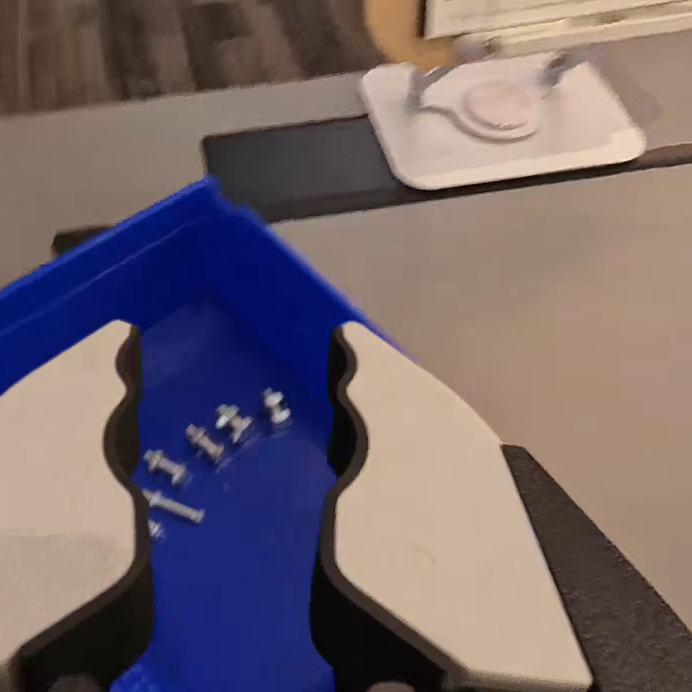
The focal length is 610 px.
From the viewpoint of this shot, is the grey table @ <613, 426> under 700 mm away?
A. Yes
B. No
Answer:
A
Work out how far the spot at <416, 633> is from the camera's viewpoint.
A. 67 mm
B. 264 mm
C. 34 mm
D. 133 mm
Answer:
A
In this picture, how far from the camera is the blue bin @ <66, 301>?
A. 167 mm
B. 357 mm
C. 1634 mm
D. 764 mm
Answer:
B
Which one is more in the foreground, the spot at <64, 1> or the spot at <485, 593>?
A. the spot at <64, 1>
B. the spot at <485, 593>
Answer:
B
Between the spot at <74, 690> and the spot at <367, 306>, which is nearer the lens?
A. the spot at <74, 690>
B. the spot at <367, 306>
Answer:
A
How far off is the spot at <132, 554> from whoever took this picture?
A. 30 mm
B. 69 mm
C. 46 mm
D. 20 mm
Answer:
B
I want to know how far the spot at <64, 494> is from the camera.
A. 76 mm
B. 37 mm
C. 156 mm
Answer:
A
